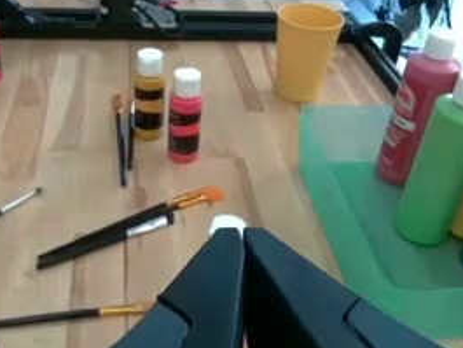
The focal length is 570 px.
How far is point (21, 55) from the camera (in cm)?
77.6
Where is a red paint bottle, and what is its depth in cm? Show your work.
Pixel: (184, 140)
Opposite edges: (181, 162), (188, 69)
Size in pixels = sqrt((188 - 181)^2 + (162 - 69)^2) = 93 px
Physical size: about 9.8 cm
Distance from the camera = focal length * physical size / size in pixels = 570 * 9.8 / 93 = 60.1 cm
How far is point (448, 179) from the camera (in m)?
0.463
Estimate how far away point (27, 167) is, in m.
0.577
